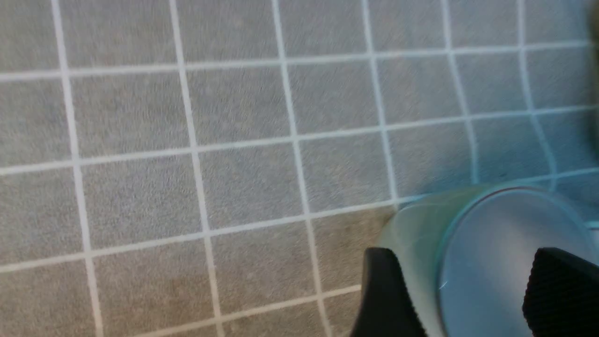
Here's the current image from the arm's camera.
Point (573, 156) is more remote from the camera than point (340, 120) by 0.039 meters.
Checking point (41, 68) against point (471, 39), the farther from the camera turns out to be point (471, 39).
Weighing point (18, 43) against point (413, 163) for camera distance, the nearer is point (18, 43).
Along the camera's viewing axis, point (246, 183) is 0.192 meters out.
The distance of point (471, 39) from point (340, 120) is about 0.091 meters.
